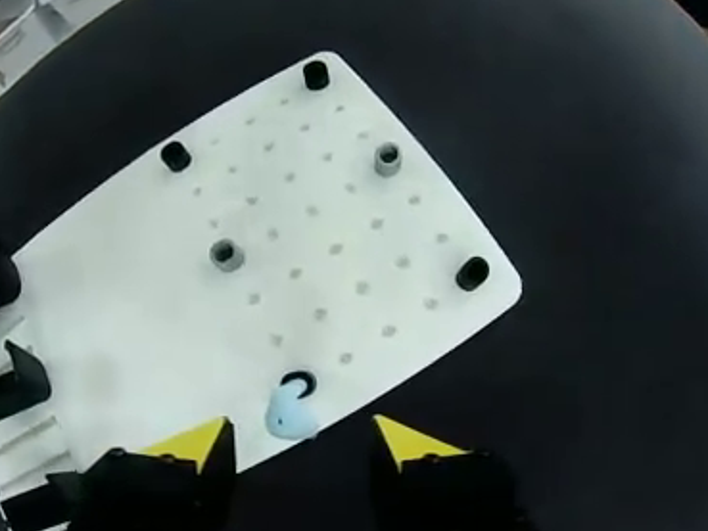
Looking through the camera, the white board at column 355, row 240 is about 16.9 centimetres away.
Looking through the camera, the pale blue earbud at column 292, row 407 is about 14.3 centimetres away.
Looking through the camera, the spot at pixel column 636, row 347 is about 15.7 centimetres away.
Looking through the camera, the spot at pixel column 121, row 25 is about 22.8 centimetres away.
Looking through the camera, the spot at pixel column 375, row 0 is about 21.8 centimetres away.
